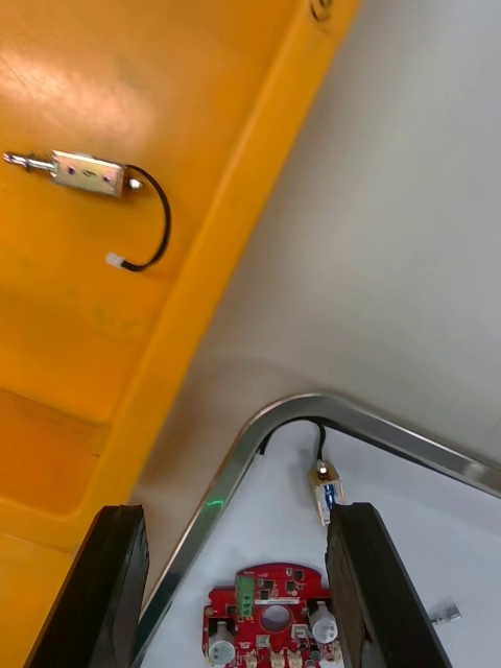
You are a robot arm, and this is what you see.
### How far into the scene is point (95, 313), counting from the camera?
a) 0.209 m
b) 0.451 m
a) 0.209 m

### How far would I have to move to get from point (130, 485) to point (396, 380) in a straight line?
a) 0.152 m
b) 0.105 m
a) 0.152 m

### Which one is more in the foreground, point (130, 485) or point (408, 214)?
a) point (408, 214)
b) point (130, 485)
b) point (130, 485)

